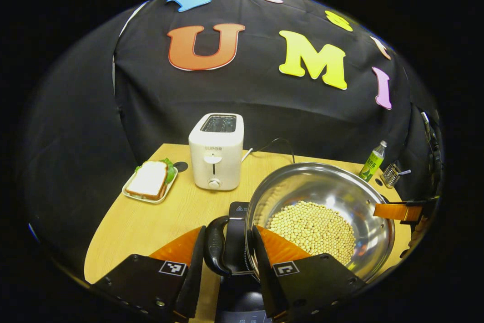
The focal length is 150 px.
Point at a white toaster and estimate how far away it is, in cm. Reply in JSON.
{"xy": [215, 137], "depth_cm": 29.4}
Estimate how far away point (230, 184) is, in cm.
36.3
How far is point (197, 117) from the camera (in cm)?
55.5
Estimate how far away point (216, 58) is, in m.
0.41
